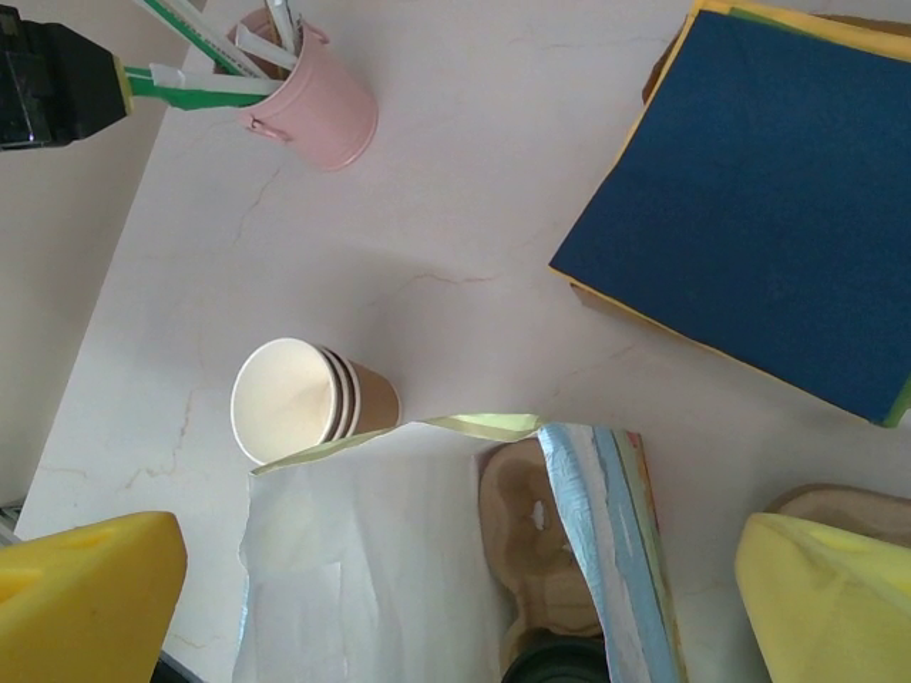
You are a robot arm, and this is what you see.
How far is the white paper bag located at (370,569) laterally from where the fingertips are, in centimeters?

4.0 centimeters to the left

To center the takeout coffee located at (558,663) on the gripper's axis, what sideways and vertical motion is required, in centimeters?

5.3 centimeters to the right, then 21.0 centimeters down

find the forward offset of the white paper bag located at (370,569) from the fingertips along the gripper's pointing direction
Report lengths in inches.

4.4 inches

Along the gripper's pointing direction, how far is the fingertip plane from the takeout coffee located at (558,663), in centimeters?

11.6 centimeters

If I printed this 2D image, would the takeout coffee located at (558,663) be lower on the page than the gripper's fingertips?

yes

